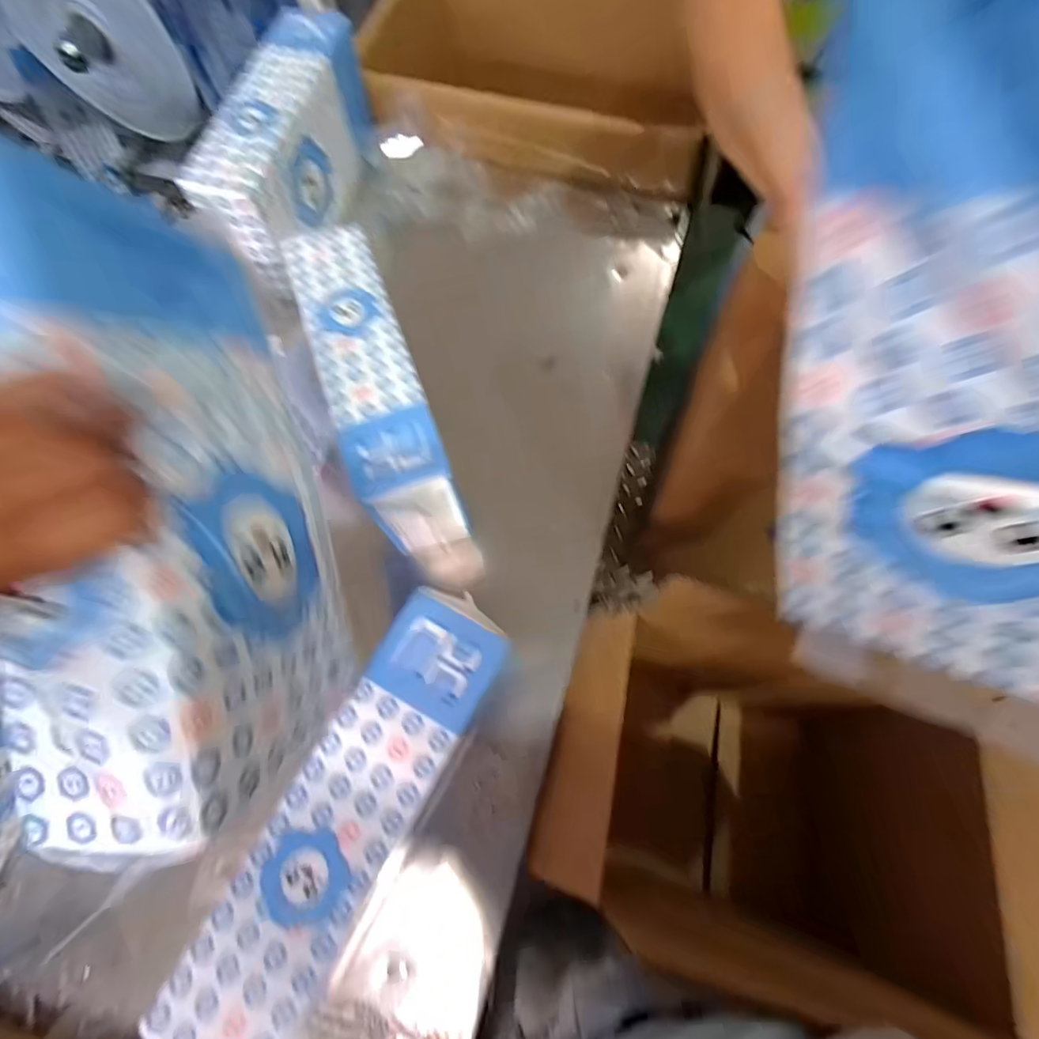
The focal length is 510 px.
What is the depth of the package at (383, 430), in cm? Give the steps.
Opposite edges: (314, 232), (440, 589)
Actual size ≈ 41.3 cm
Size in the image = √((440 - 314)² + (589 - 232)²) = 379 px
Depth = focal length · actual size / size in the image = 510 · 41.3 / 379 = 55.6 cm
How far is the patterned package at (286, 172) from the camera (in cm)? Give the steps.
Opposite edges: (349, 22), (218, 232)
Actual size ≈ 33.1 cm
Size in the image = √((349 - 218)² + (232 - 22)²) = 248 px
Depth = focal length · actual size / size in the image = 510 · 33.1 / 248 = 68.1 cm
